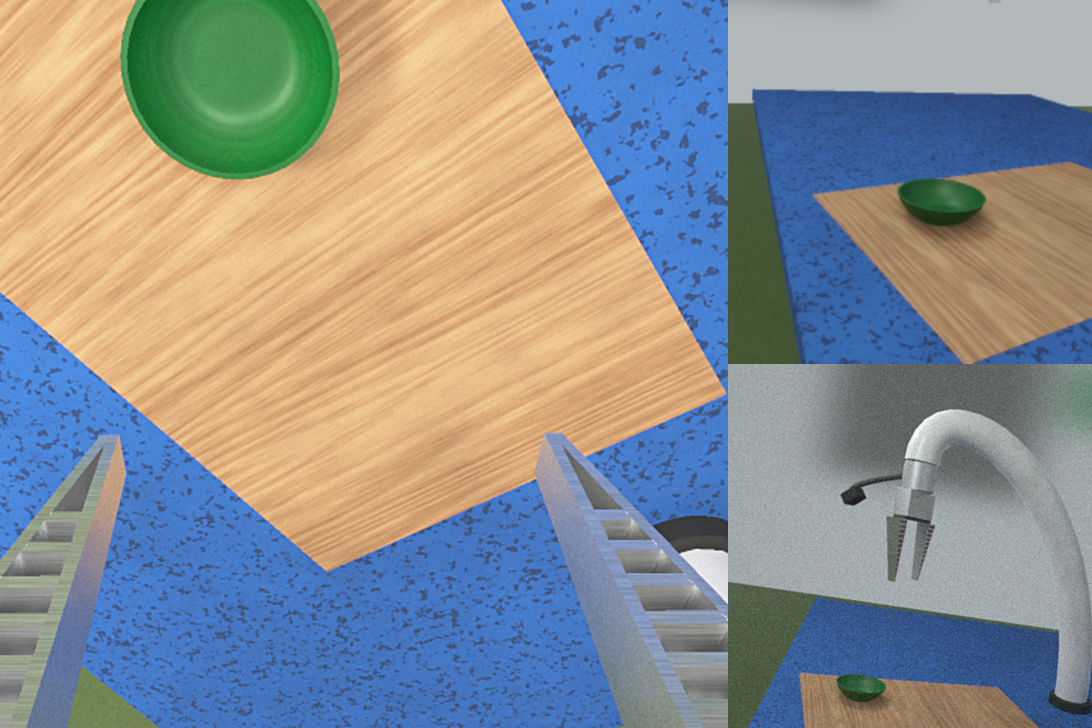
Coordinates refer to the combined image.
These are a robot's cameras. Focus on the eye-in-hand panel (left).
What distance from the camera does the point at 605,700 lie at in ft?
2.276

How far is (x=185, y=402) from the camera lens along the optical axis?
1.537 ft

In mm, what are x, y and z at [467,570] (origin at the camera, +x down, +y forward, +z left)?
(159, 578, -79)

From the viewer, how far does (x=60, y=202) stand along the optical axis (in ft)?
1.252

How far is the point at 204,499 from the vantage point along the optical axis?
525 mm

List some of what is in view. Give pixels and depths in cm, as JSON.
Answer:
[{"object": "bowl", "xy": [230, 80], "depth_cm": 34.4}]

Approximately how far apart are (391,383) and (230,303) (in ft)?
0.369

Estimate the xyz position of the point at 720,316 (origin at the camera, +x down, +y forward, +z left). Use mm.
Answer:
(-27, 441, -201)

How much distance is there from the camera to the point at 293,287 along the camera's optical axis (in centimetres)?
41.9

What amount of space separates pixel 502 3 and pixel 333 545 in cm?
37.9

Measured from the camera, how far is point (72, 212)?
1.264 feet

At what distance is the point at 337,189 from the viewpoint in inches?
15.11

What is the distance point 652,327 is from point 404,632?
33.4 centimetres

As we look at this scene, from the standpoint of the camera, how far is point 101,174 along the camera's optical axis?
374 millimetres
